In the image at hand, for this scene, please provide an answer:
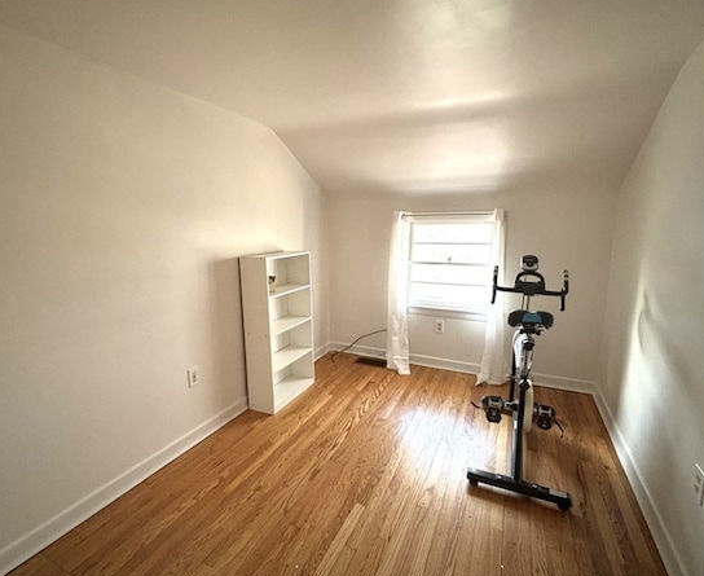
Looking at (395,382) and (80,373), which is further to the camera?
(395,382)

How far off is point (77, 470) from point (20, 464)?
0.24 m

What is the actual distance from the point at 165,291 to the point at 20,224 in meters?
0.69

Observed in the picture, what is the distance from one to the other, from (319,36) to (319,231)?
81.9 inches

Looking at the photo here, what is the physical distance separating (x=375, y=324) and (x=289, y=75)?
8.02ft

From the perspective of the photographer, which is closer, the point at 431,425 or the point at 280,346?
the point at 431,425

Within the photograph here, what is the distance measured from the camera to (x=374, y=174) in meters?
2.90

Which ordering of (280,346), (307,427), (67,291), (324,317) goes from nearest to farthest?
(67,291)
(307,427)
(280,346)
(324,317)

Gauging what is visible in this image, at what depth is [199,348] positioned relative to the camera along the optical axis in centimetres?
222

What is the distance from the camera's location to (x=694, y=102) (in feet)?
4.41

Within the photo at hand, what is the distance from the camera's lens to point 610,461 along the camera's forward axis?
1.92m

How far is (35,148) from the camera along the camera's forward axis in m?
1.43

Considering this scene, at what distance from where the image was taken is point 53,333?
1532 mm

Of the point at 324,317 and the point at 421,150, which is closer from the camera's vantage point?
the point at 421,150

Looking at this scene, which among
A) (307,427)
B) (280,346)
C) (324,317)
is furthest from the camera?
(324,317)

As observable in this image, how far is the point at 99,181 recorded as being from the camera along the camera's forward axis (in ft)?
5.36

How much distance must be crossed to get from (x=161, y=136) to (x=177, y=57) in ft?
1.43

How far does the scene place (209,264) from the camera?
223 centimetres

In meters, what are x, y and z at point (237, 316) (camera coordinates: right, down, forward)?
(-0.83, 0.21, 2.48)

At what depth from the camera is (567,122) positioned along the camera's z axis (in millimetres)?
1923

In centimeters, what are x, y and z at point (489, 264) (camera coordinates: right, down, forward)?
(129, -21, 298)

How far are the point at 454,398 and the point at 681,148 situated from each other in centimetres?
216

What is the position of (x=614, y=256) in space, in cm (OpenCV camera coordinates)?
(206, -24, 246)
